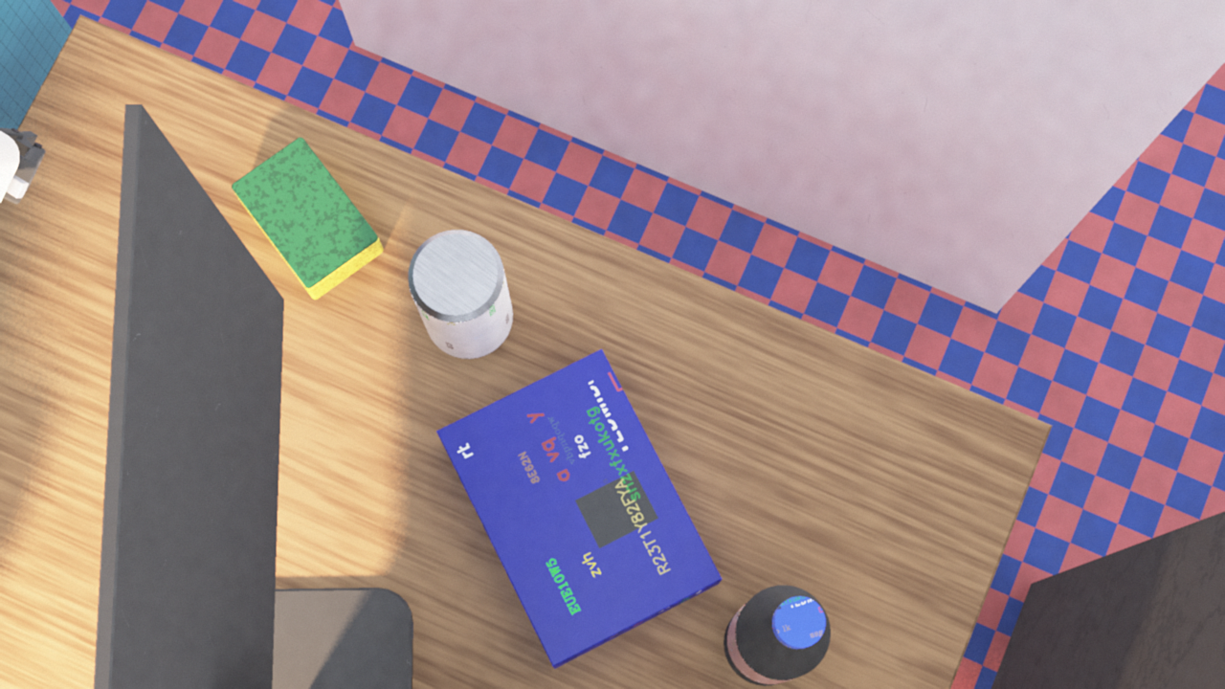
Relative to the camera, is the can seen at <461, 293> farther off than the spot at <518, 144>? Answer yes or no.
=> No.
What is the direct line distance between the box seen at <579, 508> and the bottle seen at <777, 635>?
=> Around 24 cm, point to point.
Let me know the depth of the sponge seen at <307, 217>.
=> That's 126 cm.
